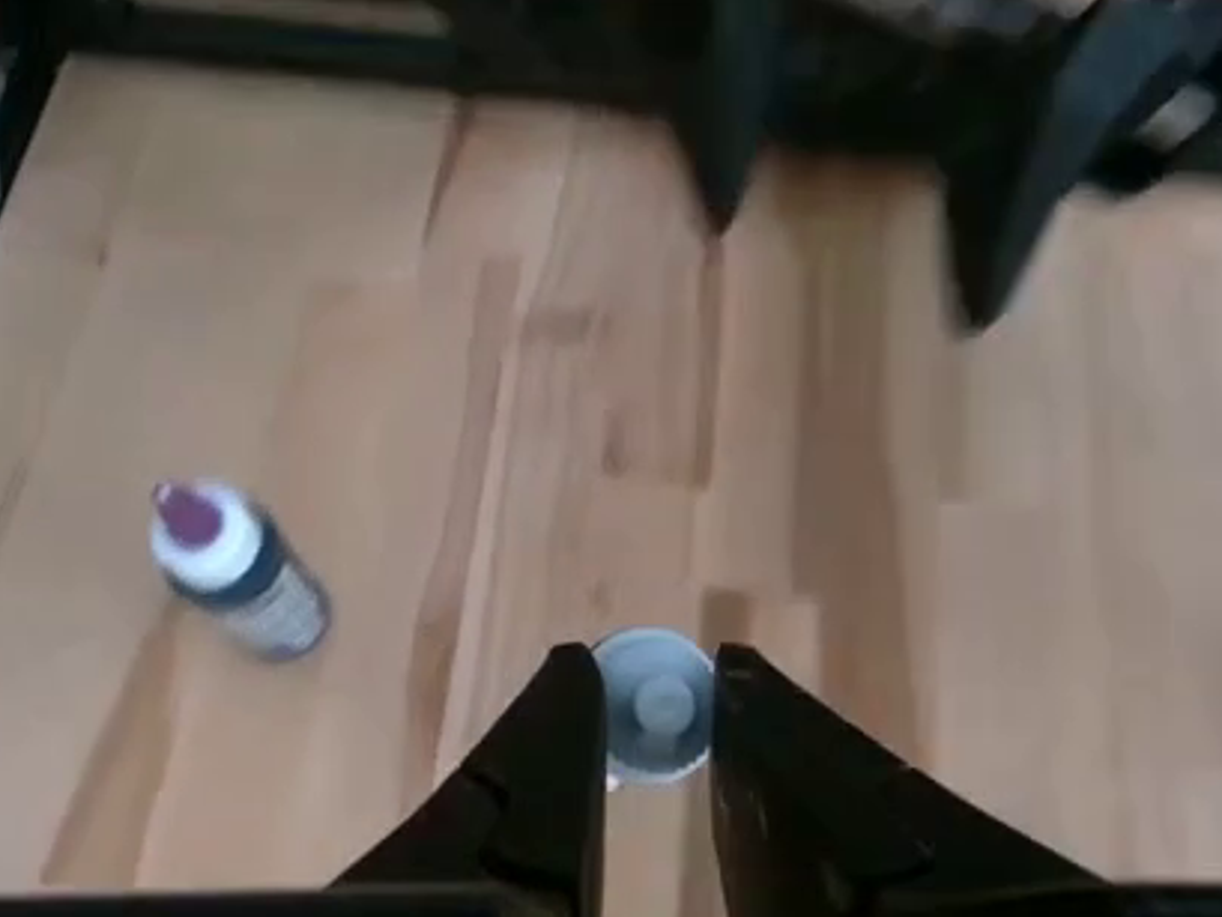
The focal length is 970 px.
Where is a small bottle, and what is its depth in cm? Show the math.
Pixel: (237, 574)
Opposite edges: (205, 606), (271, 522)
Apparent size = sqrt((271 - 205)^2 + (606 - 522)^2) = 107 px
Real size ≈ 3.1 cm
Distance = focal length * real size / apparent size = 970 * 3.1 / 107 = 28.1 cm
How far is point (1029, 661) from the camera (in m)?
0.357
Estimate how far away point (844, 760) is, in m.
0.076
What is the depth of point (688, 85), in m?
0.195
